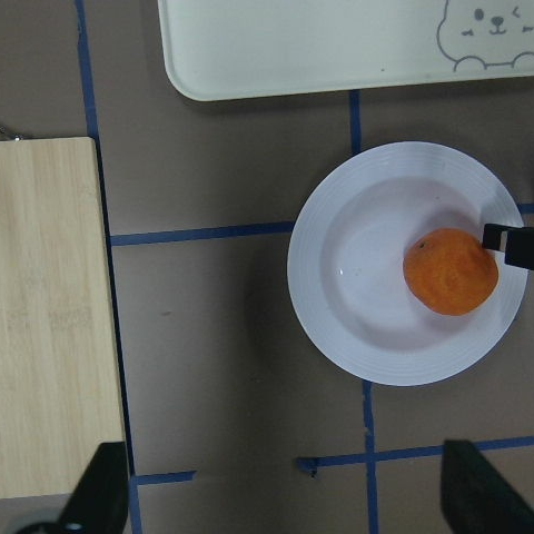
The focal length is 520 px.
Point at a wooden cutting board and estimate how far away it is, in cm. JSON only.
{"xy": [0, 395], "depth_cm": 47.8}
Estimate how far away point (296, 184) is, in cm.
48.2
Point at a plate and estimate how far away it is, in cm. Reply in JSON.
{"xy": [396, 191], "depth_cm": 46.8}
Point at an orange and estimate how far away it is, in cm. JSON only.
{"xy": [451, 272], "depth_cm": 43.0}
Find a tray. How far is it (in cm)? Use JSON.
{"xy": [228, 49], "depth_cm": 46.0}
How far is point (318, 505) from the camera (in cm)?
52.2
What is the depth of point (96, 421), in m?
0.487
